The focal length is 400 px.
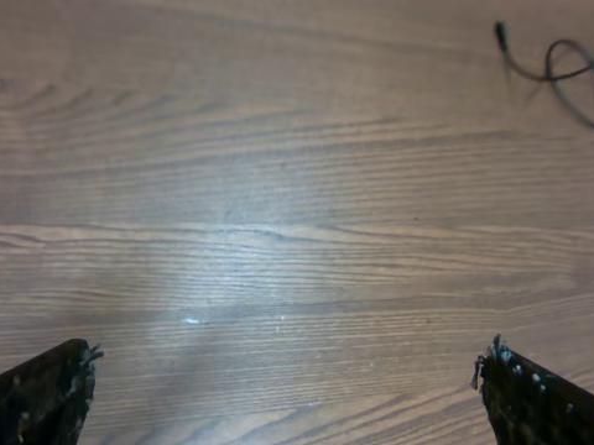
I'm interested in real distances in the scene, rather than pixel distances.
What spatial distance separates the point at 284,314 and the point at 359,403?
0.356ft

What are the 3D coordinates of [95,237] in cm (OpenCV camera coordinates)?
(-16.3, 1.3, 32.4)

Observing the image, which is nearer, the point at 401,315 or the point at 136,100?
the point at 136,100

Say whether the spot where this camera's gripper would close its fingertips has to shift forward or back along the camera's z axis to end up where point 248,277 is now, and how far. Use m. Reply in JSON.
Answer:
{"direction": "forward", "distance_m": 0.261}

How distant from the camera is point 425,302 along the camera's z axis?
0.407 m

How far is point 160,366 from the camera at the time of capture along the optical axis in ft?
1.055

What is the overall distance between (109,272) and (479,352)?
36.6cm

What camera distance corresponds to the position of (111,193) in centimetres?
33.4

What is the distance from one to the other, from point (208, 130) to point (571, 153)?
1.492 feet

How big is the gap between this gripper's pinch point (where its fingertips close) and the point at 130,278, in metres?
0.268

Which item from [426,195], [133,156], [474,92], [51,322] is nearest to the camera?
[51,322]

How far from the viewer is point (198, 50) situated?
0.380 meters

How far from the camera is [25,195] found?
313 millimetres

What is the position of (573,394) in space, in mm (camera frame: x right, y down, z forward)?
(48, 30, 69)

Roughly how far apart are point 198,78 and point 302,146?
117mm

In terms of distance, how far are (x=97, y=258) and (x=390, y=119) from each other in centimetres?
31.8

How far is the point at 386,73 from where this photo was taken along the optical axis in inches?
17.48

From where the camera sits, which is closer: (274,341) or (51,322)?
(51,322)

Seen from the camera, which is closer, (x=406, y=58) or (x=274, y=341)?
(x=274, y=341)

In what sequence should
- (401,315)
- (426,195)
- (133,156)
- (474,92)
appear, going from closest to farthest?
1. (133,156)
2. (401,315)
3. (426,195)
4. (474,92)

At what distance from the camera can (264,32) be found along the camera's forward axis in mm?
406

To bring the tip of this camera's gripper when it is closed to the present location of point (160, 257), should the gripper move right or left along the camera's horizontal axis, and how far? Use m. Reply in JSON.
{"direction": "left", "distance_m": 0.113}

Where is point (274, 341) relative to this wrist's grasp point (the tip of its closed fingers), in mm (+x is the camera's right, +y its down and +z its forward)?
(-19, 71, 258)

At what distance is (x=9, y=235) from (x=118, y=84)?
153mm

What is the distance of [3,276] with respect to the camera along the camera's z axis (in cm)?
29.9

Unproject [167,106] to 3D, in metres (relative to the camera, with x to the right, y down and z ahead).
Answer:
(-0.117, -0.104, 0.362)

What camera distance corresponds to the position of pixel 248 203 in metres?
0.369
